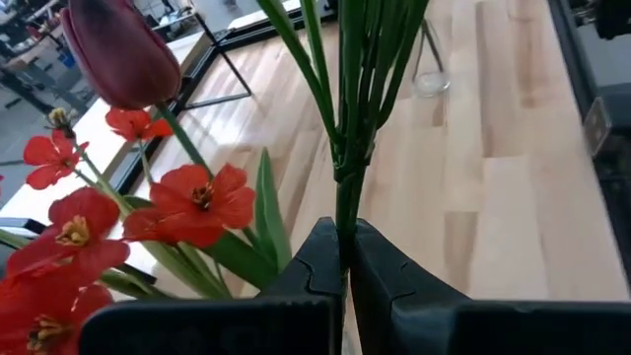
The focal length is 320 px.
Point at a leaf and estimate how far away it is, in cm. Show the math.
Pixel: (231, 250)
Endpoints: (233, 271), (250, 247)
Size in the image = √((250 - 233)² + (271 - 247)²) = 29 px
Real size ≈ 1.4 cm
Depth = focal length × real size / size in the image = 320 × 1.4 / 29 = 15.4 cm
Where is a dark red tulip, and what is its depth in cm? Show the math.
Pixel: (125, 59)
Endpoints: (83, 73), (150, 29)
Size in the image = √((150 - 83)² + (73 - 29)²) = 80 px
Real size ≈ 3.1 cm
Depth = focal length × real size / size in the image = 320 × 3.1 / 80 = 12.4 cm
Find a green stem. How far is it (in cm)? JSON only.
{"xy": [170, 117], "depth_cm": 14.2}
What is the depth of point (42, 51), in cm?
252.2
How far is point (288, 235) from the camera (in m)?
0.405
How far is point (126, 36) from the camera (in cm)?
11.9
